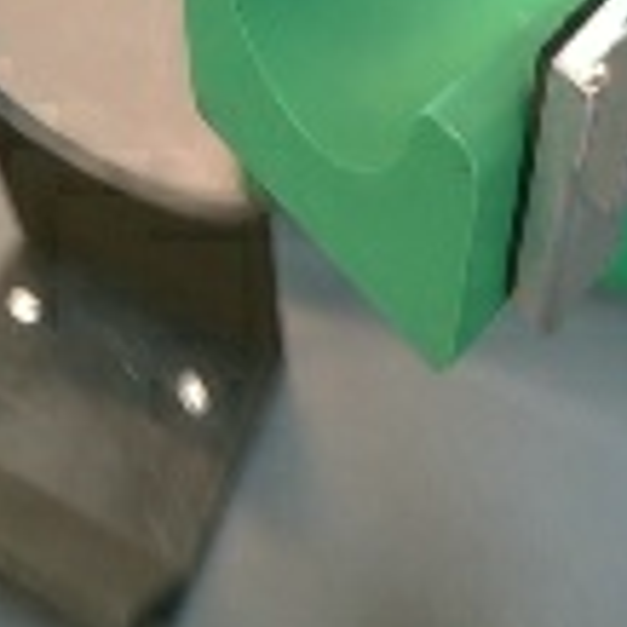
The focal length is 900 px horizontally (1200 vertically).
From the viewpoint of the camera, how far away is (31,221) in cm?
36.0

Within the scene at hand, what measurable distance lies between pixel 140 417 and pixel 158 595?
0.199 feet

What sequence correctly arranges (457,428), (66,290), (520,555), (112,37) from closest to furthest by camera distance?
(520,555), (457,428), (66,290), (112,37)

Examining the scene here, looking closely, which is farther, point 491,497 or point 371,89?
point 491,497

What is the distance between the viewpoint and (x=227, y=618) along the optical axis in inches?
12.08

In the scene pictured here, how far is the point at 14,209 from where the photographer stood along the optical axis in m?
0.36

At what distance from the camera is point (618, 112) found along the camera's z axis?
103 mm

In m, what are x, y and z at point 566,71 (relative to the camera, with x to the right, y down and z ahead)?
(0.029, -0.021, 0.102)

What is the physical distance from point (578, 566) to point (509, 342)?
72mm

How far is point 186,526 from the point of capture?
31.5 cm

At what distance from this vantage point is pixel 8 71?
430mm

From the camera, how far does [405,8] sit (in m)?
0.15

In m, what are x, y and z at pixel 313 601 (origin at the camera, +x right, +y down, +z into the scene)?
(0.000, 0.073, 0.307)

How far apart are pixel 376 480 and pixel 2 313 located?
155 millimetres

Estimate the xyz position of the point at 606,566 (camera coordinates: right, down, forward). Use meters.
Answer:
(0.102, 0.066, 0.307)

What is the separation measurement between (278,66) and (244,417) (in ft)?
0.67

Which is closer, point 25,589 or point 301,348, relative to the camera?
point 25,589

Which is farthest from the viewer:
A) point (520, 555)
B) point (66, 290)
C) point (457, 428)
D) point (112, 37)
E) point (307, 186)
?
point (112, 37)

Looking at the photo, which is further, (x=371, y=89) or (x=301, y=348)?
(x=301, y=348)

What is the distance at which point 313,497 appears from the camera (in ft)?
1.06

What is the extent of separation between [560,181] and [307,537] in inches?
8.77

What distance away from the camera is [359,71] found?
14.4cm
